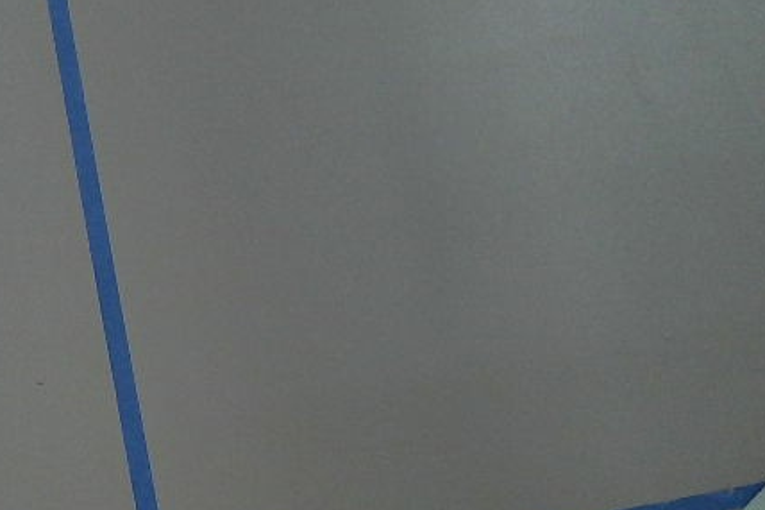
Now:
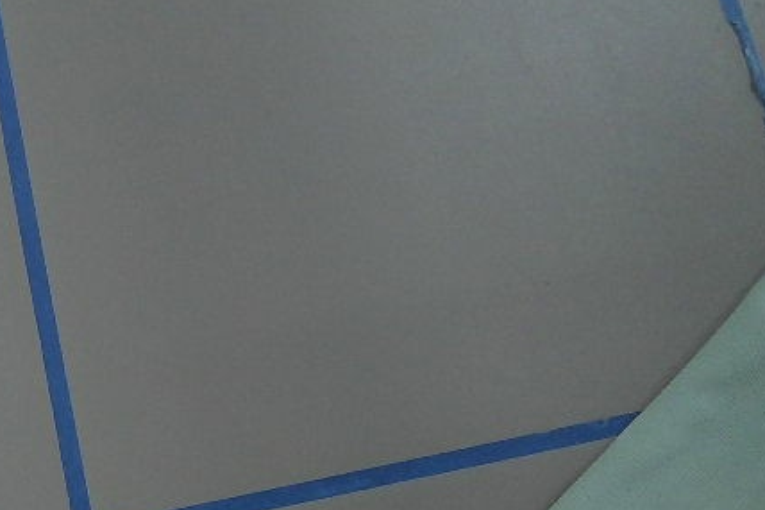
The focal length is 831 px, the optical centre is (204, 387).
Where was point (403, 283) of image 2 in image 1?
[509, 335]
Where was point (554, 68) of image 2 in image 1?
[672, 104]
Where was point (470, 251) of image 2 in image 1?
[583, 302]
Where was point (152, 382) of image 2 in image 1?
[237, 438]
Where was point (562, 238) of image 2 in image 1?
[682, 290]
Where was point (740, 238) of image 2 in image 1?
out of view
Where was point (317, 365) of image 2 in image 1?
[416, 424]
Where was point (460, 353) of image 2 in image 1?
[572, 413]
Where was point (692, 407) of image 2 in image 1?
out of view
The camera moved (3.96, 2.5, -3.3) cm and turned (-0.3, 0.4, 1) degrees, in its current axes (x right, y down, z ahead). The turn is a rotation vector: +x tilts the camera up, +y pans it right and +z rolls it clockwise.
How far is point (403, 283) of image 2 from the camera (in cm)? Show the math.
Same point in image 1: (509, 335)
Lens distortion: small
Corrected for the turn = (509, 335) rotated by (0.3, -0.4, -1) degrees = (502, 326)
Disparity in x = 502 - 403 = 99 px
Pixels from centre = 502 - 204 = 298 px
Depth = (focal length * move right - pixels from centre * move ahead) / disparity = (831 * 3.96 - 298 * (-3.3)) / 99 = (3290.76 - (-983.4)) / 99 = 4274.16 / 99 = 43.2 cm
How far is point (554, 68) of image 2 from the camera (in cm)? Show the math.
Same point in image 1: (672, 104)
Lens distortion: small
Corrected for the turn = (672, 104) rotated by (0.3, -0.4, -1) degrees = (660, 92)
Disparity in x = 660 - 554 = 106 px
Pixels from centre = 660 - 204 = 456 px
Depth = (focal length * move right - pixels from centre * move ahead) / disparity = (831 * 3.96 - 456 * (-3.3)) / 106 = (3290.76 - (-1504.8)) / 106 = 4795.56 / 106 = 45.2 cm
